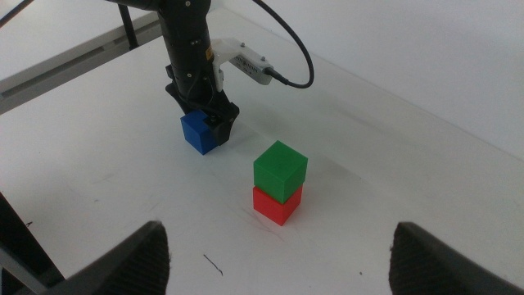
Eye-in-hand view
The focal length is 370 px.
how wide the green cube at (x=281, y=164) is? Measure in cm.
6.6
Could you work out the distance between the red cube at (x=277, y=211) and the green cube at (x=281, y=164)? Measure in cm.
7.5
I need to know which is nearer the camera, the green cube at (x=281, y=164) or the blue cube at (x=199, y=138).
green cube
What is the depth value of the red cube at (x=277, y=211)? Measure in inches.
19.6
